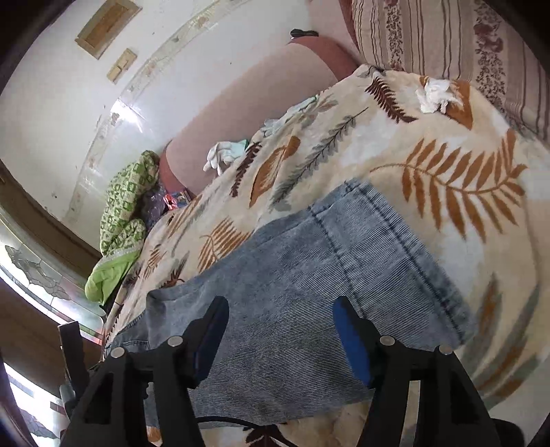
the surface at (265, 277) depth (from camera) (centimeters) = 21.5
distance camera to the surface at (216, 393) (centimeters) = 16.2
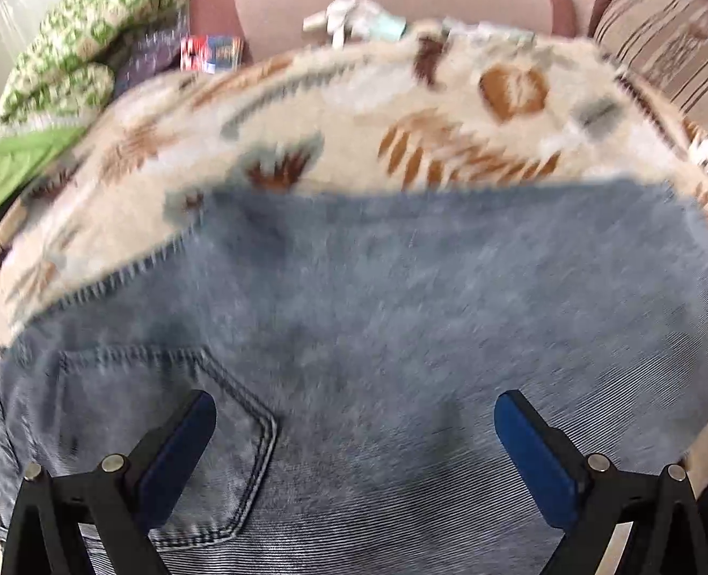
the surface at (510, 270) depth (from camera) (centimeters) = 16.4
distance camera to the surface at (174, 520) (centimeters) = 10.6
